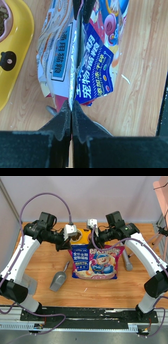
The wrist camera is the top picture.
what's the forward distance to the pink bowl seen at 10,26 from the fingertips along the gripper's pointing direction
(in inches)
10.8
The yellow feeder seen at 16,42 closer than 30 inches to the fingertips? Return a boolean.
True
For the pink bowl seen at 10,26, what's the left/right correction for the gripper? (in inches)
6.2 to the left
